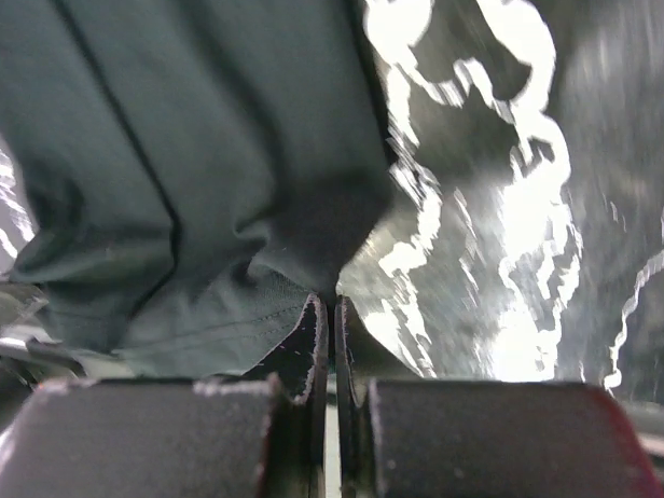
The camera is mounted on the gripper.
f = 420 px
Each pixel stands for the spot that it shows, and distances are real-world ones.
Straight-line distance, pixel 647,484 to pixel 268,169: 199 millimetres.
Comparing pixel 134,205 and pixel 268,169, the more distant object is pixel 134,205.
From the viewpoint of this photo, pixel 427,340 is 230 millimetres away.
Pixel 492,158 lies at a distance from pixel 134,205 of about 204 millimetres.
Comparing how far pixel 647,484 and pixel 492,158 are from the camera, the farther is pixel 492,158.
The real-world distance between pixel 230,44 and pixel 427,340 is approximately 177 millimetres.
